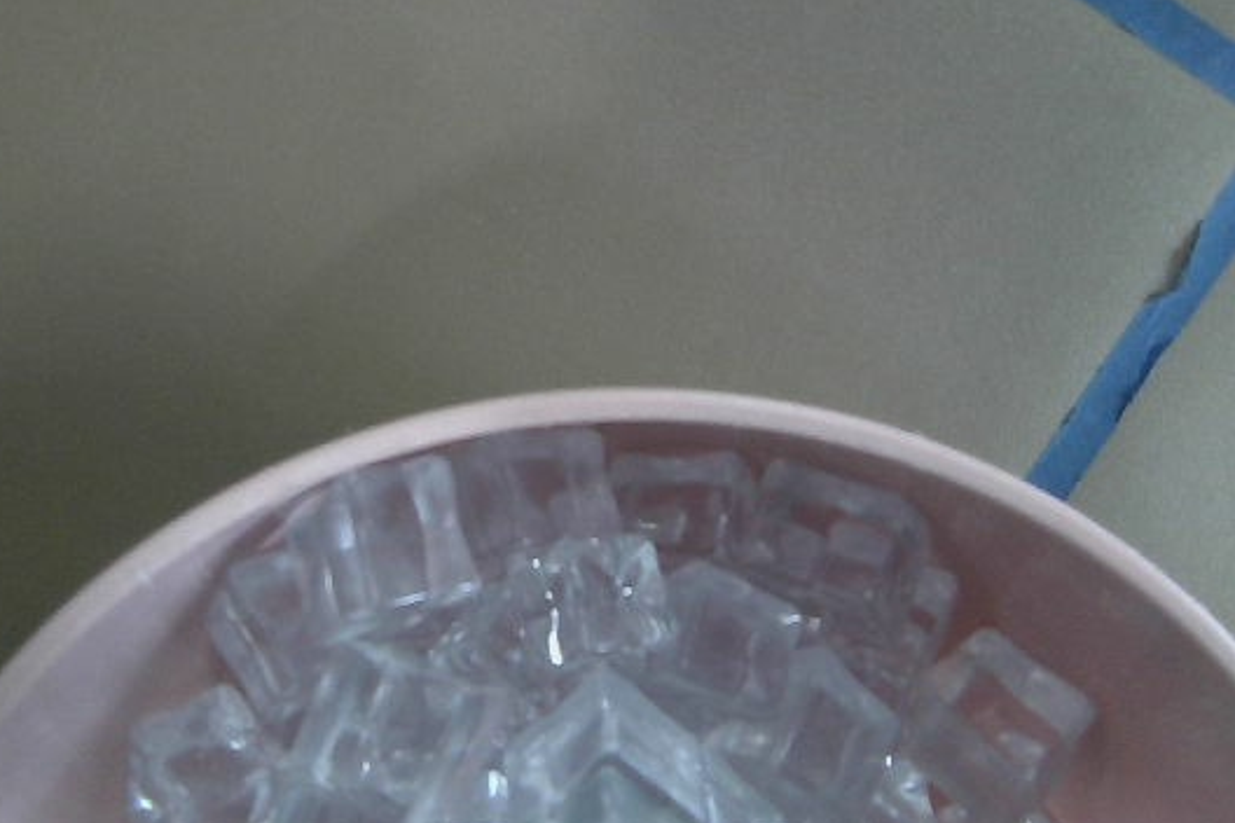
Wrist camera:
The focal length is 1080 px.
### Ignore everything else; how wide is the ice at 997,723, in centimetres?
2.9 centimetres.

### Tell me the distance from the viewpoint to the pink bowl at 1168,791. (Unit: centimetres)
16.5 centimetres.

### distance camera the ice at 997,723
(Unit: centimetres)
18.4 centimetres.

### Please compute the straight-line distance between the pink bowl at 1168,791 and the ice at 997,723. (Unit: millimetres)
26 millimetres.

